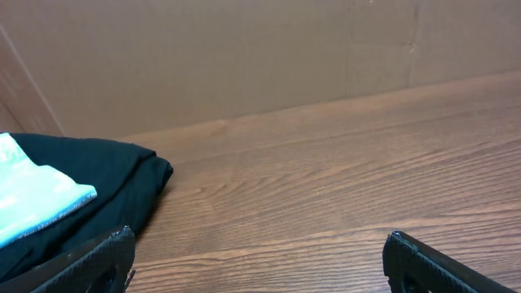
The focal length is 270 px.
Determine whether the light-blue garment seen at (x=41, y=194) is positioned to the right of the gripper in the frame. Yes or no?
no
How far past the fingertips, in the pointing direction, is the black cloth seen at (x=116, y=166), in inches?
Something like 9.1 inches.
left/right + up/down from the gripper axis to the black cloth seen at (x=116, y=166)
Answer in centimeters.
It's 19.1 centimeters to the left and 10.4 centimeters down in the gripper's frame.
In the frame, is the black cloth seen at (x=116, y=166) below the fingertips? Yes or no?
No.
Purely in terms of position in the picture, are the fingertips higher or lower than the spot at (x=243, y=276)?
The fingertips are higher in the picture.
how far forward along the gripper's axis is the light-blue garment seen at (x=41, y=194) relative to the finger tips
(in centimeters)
16.7 centimeters along the approach axis.
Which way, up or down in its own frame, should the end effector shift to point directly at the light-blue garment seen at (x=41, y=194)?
Move down.
